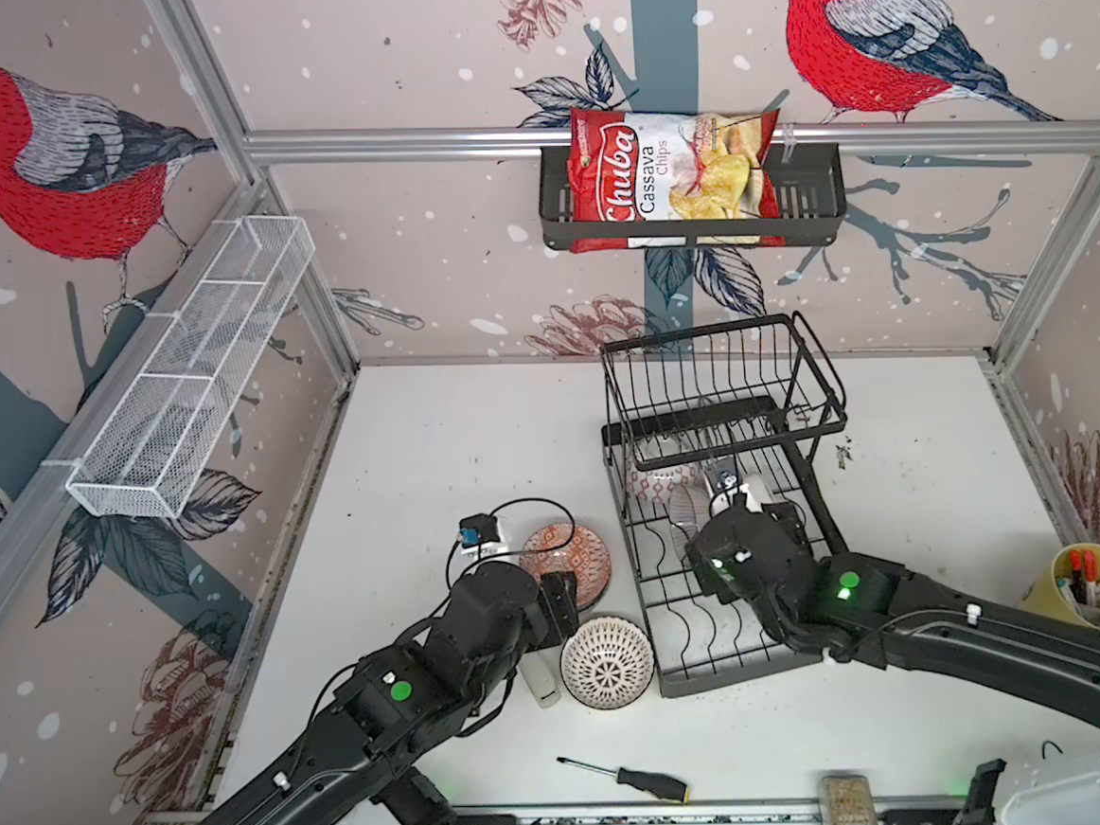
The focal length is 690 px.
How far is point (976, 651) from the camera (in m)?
0.489
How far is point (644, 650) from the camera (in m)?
0.853
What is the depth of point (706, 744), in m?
0.834
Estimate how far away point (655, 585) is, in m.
0.941
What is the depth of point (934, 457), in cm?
109.7
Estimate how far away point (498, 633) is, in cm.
57.1
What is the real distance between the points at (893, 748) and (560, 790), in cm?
39.8
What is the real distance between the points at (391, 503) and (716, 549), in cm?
65.0
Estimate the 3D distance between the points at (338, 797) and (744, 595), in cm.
34.3
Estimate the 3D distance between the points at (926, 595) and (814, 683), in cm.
39.2
